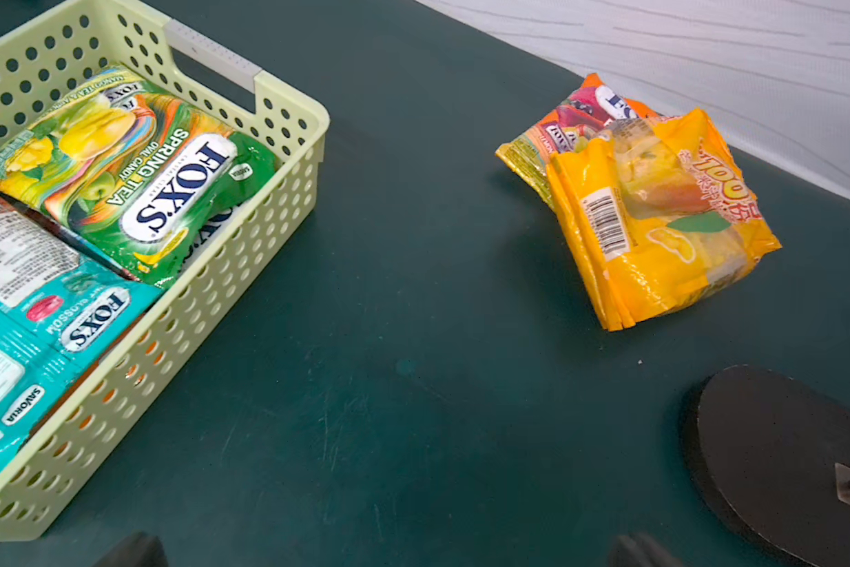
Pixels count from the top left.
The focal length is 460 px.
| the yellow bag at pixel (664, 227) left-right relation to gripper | right |
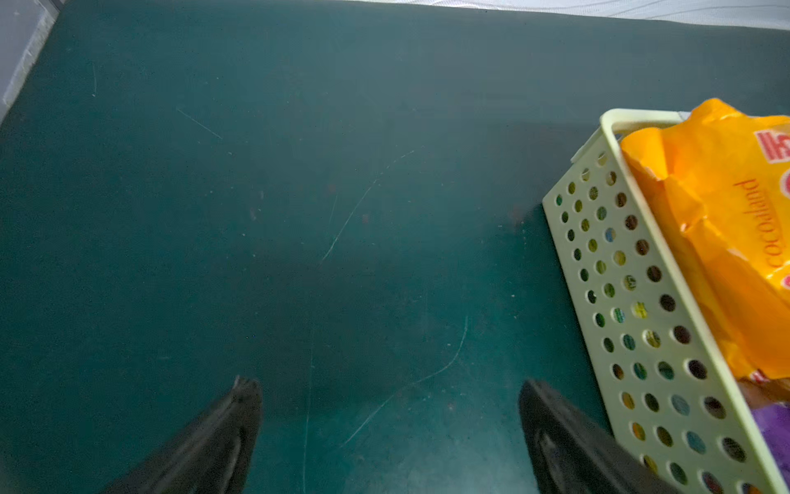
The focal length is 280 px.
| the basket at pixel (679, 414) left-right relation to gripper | right |
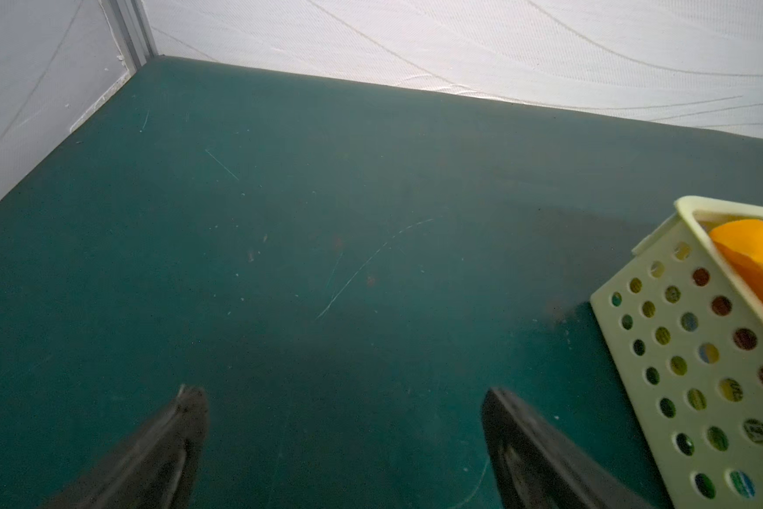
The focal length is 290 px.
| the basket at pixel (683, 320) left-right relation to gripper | right |
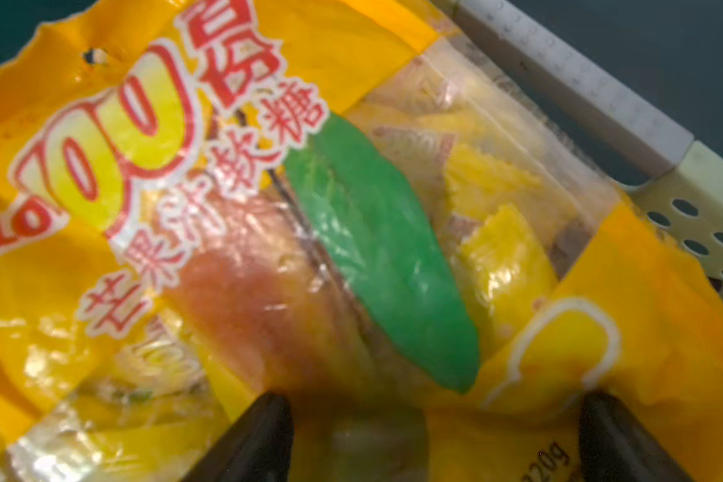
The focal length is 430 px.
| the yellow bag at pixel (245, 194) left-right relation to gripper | left |
